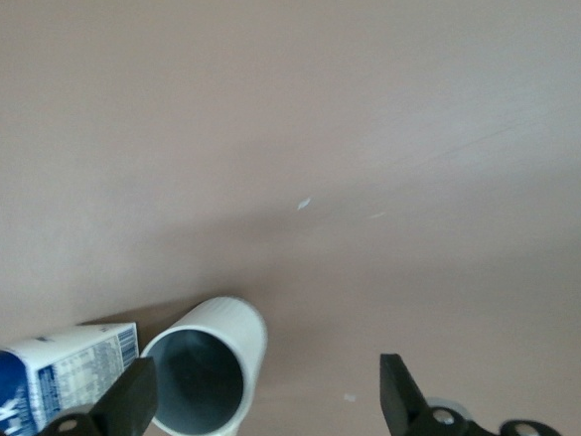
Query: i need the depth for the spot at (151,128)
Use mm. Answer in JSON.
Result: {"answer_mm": 360}
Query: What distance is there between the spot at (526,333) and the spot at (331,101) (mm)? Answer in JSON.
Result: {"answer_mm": 272}
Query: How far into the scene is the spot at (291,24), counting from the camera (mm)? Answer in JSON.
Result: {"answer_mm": 348}
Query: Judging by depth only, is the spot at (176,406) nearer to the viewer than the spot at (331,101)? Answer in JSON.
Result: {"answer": true}
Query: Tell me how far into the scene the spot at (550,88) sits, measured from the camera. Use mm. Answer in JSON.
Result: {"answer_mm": 330}
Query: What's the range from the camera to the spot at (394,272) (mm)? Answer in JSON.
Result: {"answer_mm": 346}
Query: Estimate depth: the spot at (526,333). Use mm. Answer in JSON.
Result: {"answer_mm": 337}
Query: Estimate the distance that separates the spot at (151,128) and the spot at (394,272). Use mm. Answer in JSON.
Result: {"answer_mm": 261}
